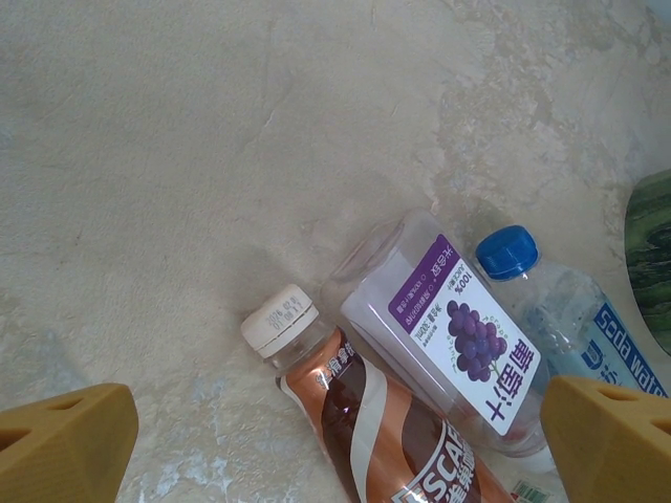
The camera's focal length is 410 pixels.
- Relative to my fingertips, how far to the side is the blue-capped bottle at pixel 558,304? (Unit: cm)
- The lateral shift required before the jaws line up with the blue-capped bottle at pixel 558,304 is 12.6 centimetres right.
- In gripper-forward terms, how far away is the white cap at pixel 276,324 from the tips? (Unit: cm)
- Projected onto the approach axis, the distance from the fingertips to the white cap at pixel 276,324 comes to 6.6 centimetres.
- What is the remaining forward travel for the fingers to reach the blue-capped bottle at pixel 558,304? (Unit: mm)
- The fingertips would draw even with the blue-capped bottle at pixel 558,304 after a forward move of 123 millimetres.
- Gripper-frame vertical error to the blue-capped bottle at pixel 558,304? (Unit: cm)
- For the arm to point straight at the blue-capped bottle at pixel 558,304, its up/down shift in the end effector's frame is 5.6 centimetres down.
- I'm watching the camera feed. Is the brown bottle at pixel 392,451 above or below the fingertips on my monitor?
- In the shot, the brown bottle at pixel 392,451 is below the fingertips.
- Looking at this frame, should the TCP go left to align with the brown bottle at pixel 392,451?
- No.
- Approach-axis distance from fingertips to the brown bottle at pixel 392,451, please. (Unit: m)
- The fingertips would draw even with the brown bottle at pixel 392,451 after a forward move of 0.040 metres.
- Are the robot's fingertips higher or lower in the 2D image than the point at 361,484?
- The robot's fingertips are higher in the 2D image.
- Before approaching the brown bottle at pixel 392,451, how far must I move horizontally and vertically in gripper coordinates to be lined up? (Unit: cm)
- To center the brown bottle at pixel 392,451 on the tool axis, the gripper moves 2.3 centimetres right and 7.0 centimetres down.
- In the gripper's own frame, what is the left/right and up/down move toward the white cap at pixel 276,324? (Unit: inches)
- The alignment correction needed for the white cap at pixel 276,324 in the gripper's frame is 0.9 inches left and 1.1 inches down.
